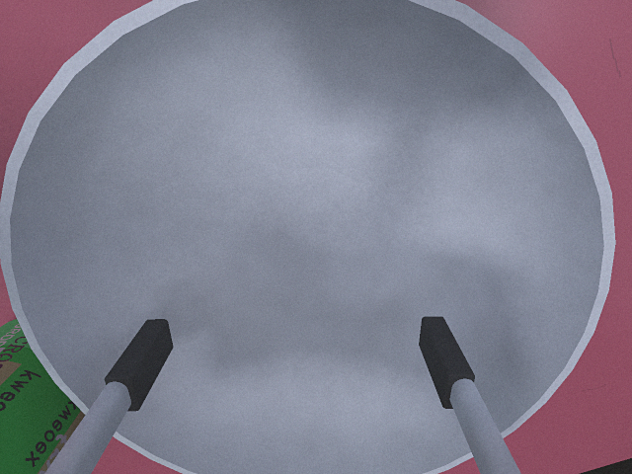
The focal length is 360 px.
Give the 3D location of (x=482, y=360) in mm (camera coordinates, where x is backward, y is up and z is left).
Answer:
(-145, -49, -66)

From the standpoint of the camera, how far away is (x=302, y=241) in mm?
151

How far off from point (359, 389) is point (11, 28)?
0.631 feet

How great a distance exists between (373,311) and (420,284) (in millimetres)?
24

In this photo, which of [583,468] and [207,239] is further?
[583,468]

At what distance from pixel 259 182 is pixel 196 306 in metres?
0.063

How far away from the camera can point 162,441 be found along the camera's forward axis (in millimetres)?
142

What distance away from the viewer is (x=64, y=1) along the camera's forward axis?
0.392 feet

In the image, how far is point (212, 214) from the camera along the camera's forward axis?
0.478ft

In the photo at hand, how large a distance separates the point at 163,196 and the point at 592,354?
214 mm

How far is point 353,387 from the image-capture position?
16.8 centimetres

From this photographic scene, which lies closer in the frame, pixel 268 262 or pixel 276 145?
pixel 276 145

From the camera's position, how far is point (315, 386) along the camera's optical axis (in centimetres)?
17.0

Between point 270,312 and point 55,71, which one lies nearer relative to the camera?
point 55,71

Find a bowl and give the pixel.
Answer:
(307,228)

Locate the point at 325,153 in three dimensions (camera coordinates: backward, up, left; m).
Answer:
(-0.135, 0.031, -0.004)

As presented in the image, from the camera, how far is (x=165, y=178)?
0.131m

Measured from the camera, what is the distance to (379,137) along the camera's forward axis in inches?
5.09
